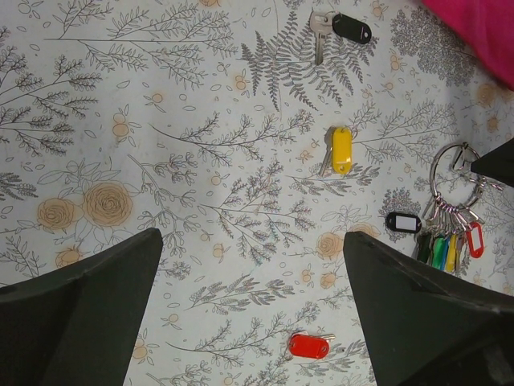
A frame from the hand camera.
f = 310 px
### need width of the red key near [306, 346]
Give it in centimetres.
2.4 centimetres

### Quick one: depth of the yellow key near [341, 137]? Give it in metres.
0.326 metres

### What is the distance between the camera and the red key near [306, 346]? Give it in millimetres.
331 millimetres

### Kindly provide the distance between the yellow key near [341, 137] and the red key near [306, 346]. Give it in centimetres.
22.4 centimetres

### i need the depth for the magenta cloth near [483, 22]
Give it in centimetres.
35.9 centimetres

